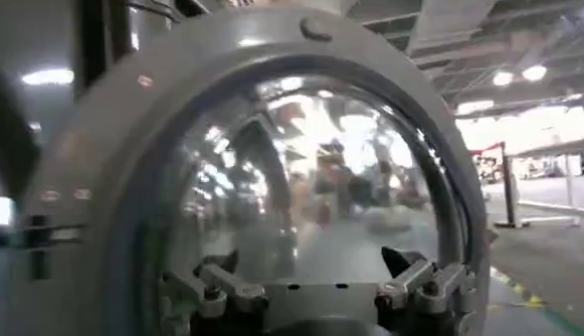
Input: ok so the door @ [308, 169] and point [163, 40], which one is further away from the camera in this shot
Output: the door @ [308, 169]
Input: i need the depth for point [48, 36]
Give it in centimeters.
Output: 32.1 centimeters
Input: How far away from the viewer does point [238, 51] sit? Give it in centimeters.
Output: 31.1 centimeters
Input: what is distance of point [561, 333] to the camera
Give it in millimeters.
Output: 1205 millimeters
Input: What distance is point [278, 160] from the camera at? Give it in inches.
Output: 13.3 inches
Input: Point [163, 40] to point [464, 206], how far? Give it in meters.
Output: 0.384 meters
